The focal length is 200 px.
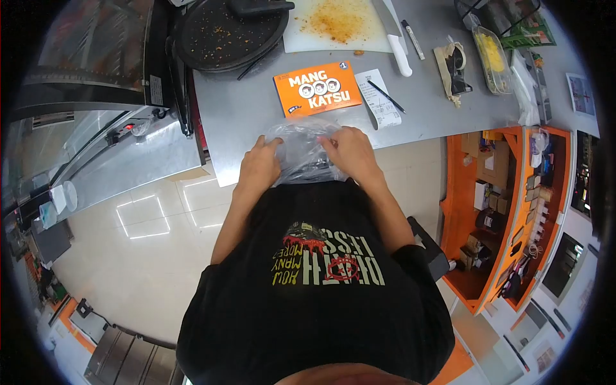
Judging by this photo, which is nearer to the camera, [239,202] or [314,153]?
[239,202]

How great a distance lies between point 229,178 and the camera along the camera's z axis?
0.48m

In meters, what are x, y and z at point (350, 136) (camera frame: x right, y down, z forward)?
(0.079, -0.097, 0.335)

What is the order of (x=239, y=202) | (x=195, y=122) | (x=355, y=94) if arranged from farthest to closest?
(x=195, y=122), (x=355, y=94), (x=239, y=202)

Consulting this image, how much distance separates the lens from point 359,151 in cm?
33.1

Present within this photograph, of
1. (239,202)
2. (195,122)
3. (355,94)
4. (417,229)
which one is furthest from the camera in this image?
(417,229)

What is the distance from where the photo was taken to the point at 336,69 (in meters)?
0.37

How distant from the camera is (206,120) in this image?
17.23 inches

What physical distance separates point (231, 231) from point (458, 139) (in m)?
1.70

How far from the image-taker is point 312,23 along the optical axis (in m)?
0.37

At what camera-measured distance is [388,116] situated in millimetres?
454

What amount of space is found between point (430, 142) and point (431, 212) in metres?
0.65

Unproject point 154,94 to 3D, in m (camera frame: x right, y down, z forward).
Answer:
(-0.356, -0.229, 0.319)

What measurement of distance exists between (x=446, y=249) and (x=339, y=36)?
2.03 metres

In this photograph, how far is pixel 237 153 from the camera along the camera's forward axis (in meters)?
0.47

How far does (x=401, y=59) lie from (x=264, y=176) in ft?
1.52

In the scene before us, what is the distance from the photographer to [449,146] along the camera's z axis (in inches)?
49.23

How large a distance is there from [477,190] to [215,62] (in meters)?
2.14

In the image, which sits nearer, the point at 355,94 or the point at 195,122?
the point at 355,94

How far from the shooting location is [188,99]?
40.7 centimetres

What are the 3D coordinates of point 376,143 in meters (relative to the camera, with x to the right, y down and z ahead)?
(0.192, -0.132, 0.504)

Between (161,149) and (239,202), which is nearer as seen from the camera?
(239,202)

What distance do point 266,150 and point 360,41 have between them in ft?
1.27
